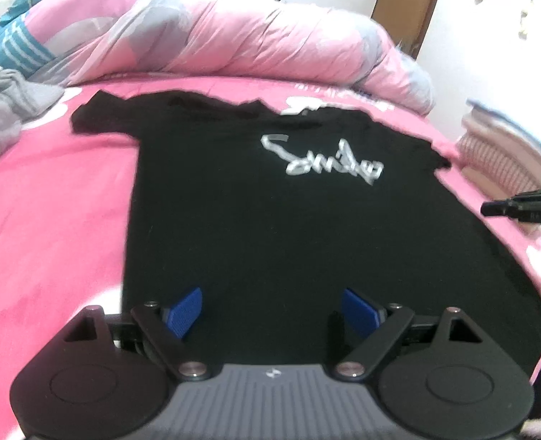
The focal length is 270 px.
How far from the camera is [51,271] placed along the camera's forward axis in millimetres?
129

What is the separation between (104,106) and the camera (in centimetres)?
30.6

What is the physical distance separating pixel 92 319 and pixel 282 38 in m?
0.65

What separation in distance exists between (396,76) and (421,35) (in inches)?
52.23

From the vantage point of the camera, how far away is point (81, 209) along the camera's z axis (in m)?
0.18

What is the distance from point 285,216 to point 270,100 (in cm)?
34.2

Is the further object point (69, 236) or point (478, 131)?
point (478, 131)

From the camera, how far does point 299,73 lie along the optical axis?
24.15 inches

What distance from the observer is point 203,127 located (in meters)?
0.31

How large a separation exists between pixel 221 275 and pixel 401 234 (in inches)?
7.19

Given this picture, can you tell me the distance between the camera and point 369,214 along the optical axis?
0.849ft

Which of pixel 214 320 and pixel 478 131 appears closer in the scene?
pixel 214 320

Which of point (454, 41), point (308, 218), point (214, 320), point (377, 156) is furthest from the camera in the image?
point (454, 41)

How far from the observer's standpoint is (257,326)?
0.14 m

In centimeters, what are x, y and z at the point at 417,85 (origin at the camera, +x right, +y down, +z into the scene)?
(54.9, -51.3, 80.9)

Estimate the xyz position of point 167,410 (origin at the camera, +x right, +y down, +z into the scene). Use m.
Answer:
(-0.022, 0.039, 0.042)

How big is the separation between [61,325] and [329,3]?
2786 mm

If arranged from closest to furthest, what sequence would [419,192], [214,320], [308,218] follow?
[214,320], [308,218], [419,192]

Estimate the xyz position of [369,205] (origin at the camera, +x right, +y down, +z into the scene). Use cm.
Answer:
(10.5, -1.6, 27.3)

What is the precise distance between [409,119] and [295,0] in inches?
76.45

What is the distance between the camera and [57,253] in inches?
5.56

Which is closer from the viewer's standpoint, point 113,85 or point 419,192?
point 419,192

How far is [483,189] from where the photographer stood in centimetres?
47.9
